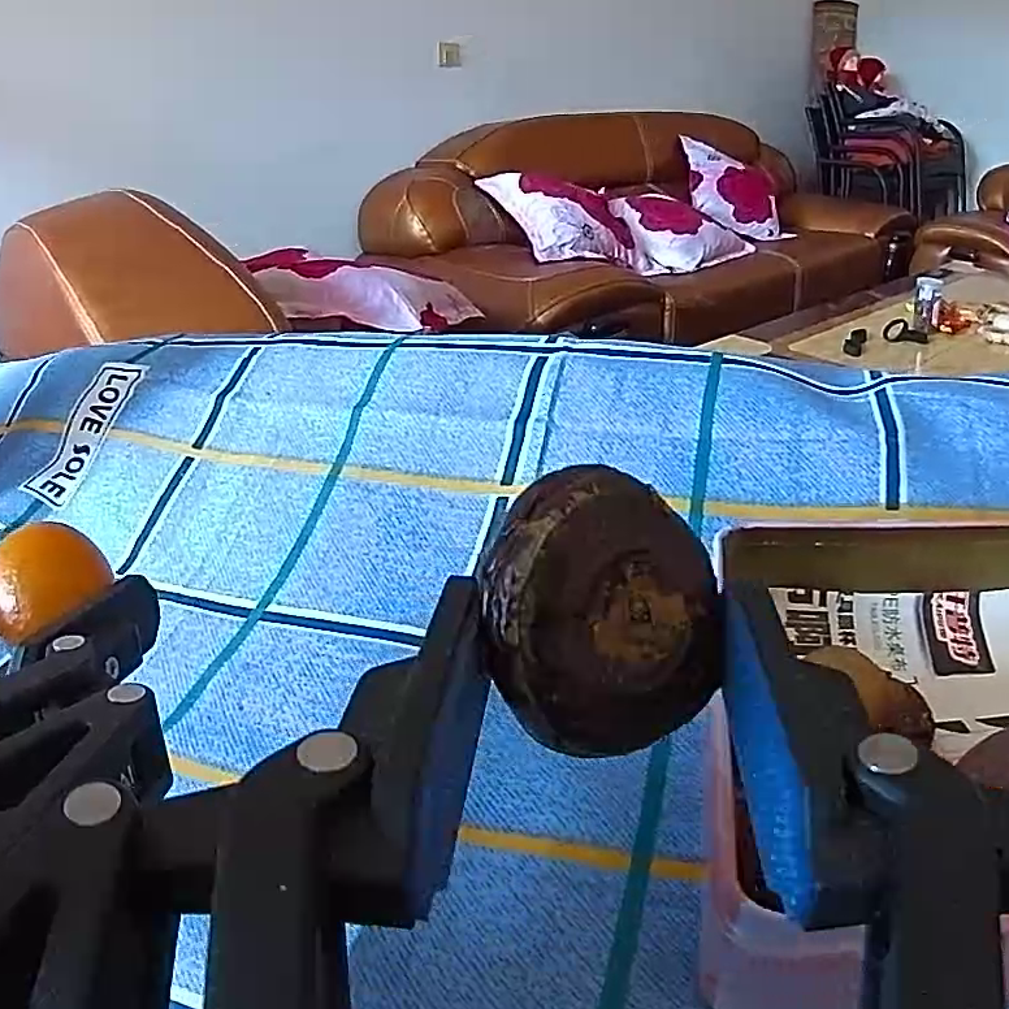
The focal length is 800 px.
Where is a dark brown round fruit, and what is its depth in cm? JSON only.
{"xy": [601, 626], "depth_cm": 10.5}
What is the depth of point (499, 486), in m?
0.326
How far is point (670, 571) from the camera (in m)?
0.110
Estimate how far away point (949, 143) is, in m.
3.600
